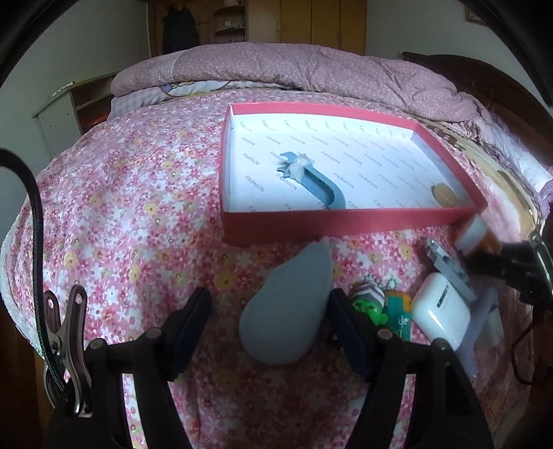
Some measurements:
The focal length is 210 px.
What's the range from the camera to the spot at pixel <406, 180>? 19.0 cm
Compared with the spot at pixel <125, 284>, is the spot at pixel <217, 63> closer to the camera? nope
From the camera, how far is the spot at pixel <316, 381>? 9.3 cm
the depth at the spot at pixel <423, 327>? 9.9 cm
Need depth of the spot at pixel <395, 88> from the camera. 51.7 cm
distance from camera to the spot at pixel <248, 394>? 8.9 cm
